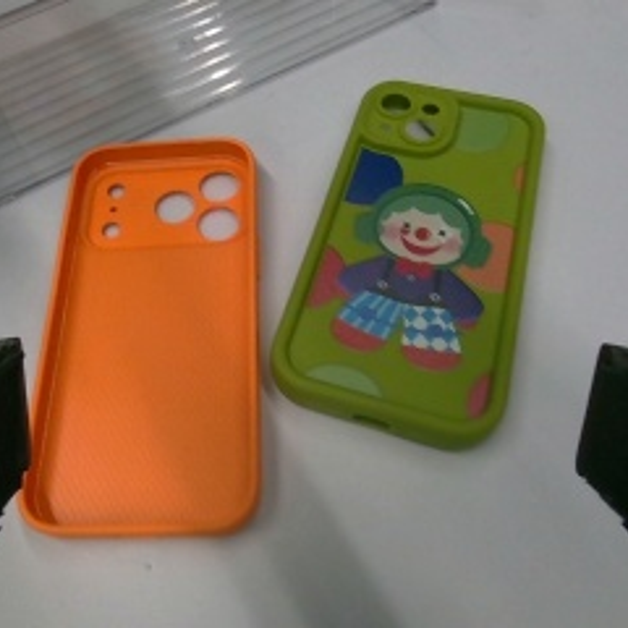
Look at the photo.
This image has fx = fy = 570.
In terms of width, is the orange case near (142, 435) smaller than 40 millimetres? Return a boolean.
False

For grasp planning: is the width of the green case near (393, 346) less than 30 millimetres? Return a boolean.
False

Is the green case near (393, 346) positioned on the right or on the left of the orange case near (142, 435), as seen in the image?
Right

